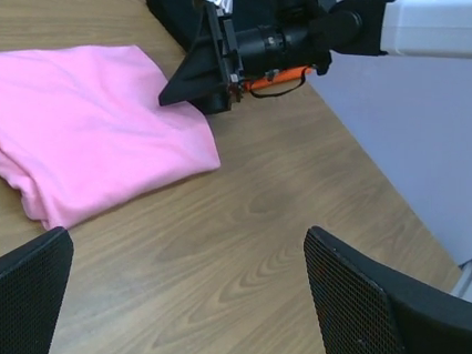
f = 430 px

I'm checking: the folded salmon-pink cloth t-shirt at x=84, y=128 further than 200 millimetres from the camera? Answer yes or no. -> Yes
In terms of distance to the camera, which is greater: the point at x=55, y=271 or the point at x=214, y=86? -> The point at x=214, y=86
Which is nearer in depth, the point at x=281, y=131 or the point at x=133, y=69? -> The point at x=133, y=69
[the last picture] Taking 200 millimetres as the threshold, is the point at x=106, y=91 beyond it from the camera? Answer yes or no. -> Yes
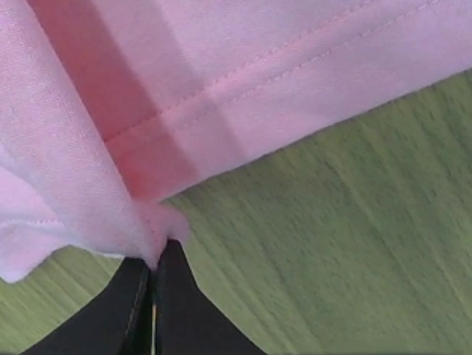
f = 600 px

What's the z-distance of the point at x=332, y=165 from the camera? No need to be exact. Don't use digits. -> One hundred sixty millimetres
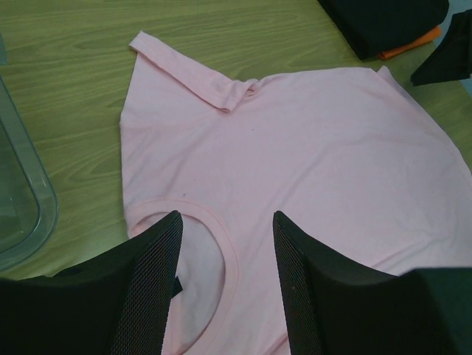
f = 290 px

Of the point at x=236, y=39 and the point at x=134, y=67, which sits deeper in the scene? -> The point at x=236, y=39
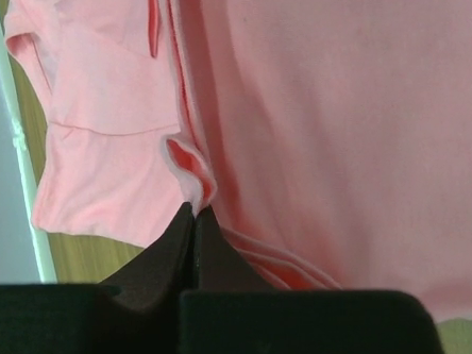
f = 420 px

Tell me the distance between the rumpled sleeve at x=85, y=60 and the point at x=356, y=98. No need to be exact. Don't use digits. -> One hundred eighty-eight millimetres
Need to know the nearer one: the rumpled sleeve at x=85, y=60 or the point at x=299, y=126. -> The point at x=299, y=126
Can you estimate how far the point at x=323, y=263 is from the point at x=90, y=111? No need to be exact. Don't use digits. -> One hundred eighty-seven millimetres
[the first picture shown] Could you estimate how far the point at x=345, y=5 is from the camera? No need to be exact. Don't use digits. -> Four hundred sixty-two millimetres
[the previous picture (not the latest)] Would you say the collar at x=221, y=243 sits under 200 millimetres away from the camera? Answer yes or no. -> No
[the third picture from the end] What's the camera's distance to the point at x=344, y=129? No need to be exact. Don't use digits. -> One hundred fifty-three millimetres
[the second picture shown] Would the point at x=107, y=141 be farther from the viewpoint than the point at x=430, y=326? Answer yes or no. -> No
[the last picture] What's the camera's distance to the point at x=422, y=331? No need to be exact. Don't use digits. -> Thirty-two millimetres
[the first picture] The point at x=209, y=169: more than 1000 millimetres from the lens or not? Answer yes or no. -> No
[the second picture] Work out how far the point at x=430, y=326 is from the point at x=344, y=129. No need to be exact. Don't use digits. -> Seventy-seven millimetres
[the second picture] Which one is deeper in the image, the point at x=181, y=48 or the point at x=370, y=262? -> The point at x=370, y=262
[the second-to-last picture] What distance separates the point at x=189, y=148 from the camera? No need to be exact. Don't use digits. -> Three hundred seventy-six millimetres
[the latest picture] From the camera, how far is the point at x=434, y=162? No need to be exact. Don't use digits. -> One hundred fifty-nine millimetres
